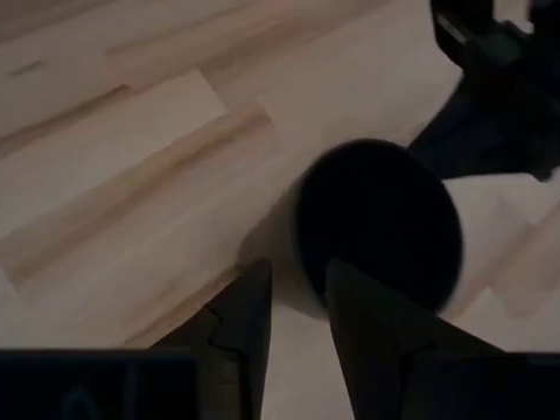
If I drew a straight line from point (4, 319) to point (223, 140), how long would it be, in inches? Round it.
7 in.
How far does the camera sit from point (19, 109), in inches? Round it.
9 in.
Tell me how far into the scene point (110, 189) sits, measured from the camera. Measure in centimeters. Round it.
25 cm.
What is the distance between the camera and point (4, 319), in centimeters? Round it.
21 cm.
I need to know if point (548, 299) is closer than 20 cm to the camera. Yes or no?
No.
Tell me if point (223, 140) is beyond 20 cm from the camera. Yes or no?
Yes.
